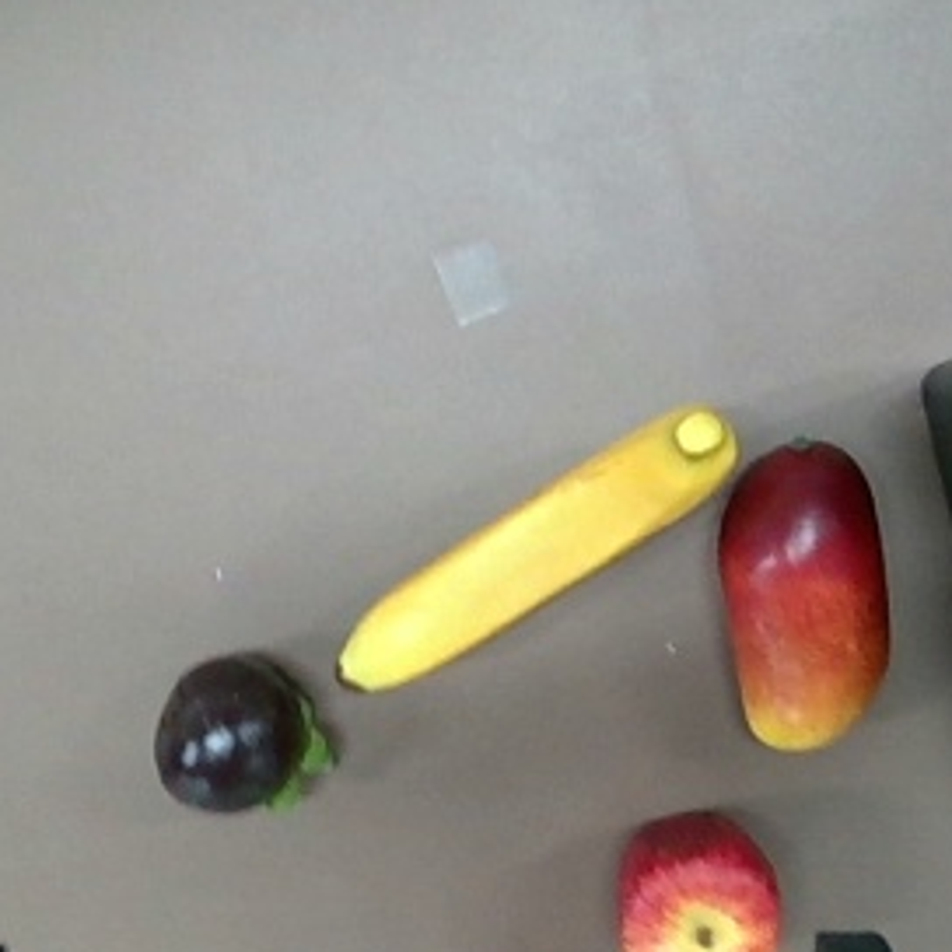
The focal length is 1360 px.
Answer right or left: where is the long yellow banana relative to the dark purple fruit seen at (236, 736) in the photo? Right.
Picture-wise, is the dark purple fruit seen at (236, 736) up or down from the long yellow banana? Down.
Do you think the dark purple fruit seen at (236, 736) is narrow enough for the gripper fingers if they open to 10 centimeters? Yes.
